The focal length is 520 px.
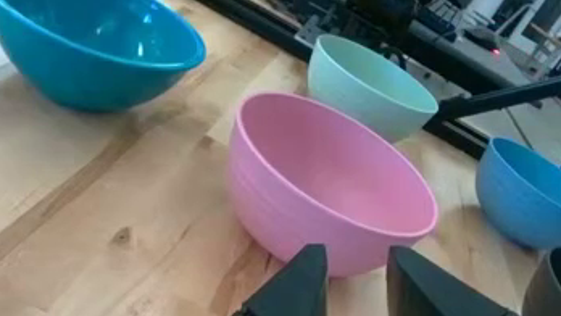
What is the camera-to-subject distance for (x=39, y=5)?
1.269 ft

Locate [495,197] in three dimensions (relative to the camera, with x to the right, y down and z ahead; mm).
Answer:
(210, 39, 496)

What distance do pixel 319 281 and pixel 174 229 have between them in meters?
0.219

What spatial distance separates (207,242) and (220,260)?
0.014 m

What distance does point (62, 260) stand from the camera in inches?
9.59

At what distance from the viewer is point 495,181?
1.628ft

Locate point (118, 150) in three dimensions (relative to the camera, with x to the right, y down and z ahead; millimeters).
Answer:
(-99, -4, 328)

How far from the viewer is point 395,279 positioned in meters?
0.091

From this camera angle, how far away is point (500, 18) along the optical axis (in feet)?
12.085

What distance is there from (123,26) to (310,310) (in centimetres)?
39.0

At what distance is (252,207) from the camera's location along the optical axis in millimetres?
301

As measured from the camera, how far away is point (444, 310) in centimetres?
7.3

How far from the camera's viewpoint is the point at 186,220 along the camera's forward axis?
304 mm

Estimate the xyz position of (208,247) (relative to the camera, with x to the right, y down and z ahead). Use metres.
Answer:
(-0.040, 0.050, 0.293)

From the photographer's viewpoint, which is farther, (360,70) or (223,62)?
(360,70)

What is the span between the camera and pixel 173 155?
0.347m

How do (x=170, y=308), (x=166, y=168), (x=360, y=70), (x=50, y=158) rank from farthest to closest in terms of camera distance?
(x=360, y=70) → (x=166, y=168) → (x=50, y=158) → (x=170, y=308)

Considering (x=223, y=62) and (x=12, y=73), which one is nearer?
(x=12, y=73)

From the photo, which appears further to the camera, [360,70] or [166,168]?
[360,70]

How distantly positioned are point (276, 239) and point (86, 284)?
0.104 meters

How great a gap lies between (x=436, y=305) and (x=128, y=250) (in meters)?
0.218

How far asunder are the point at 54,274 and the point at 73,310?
0.069 ft

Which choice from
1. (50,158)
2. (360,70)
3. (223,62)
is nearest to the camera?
(50,158)
